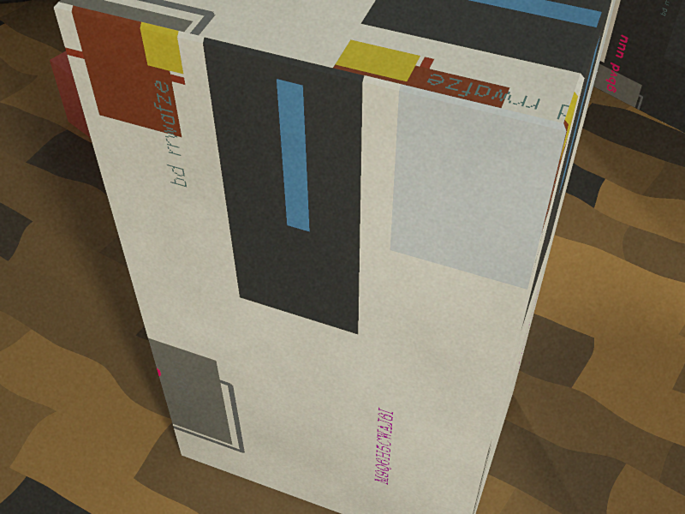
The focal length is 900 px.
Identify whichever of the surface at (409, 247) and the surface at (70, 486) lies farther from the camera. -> the surface at (70, 486)
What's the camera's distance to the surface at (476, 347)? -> 19 cm
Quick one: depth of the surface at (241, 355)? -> 23 cm
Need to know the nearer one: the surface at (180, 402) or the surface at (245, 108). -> the surface at (245, 108)
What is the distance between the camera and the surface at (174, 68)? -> 17 cm
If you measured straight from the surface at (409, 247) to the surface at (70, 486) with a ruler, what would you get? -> 17 cm
